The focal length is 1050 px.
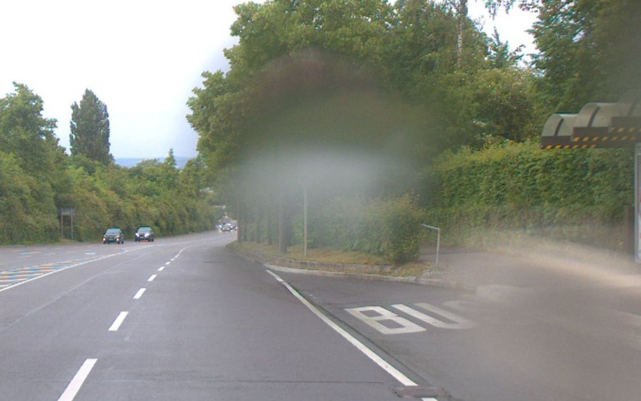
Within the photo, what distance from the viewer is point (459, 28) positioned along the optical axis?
139 ft

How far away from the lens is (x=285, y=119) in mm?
35237

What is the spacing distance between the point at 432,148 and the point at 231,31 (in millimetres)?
8861

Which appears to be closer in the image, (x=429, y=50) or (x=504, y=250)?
(x=504, y=250)

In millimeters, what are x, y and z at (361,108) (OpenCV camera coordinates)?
(1267, -2786, 33660)

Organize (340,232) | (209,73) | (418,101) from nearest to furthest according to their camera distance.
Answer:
1. (340,232)
2. (209,73)
3. (418,101)

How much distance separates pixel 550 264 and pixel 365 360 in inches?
486

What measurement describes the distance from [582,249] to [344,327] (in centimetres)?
825

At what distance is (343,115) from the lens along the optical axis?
1390 inches

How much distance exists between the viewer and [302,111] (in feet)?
114

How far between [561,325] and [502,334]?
991 mm

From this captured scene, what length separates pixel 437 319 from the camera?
15.7 metres

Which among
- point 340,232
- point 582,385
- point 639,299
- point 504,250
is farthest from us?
point 340,232

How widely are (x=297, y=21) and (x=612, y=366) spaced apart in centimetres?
2655

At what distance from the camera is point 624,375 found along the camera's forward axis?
10014 mm

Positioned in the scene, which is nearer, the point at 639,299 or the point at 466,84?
the point at 639,299

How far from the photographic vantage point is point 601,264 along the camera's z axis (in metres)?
21.1

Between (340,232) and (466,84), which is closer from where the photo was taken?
(340,232)

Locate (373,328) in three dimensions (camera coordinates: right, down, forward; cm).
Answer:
(75, 174, 1509)

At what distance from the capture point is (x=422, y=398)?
9187mm

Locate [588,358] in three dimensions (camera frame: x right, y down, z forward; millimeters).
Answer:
(2757, 1560, 11163)

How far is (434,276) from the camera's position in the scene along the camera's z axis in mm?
22462

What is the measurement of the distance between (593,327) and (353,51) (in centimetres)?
2113
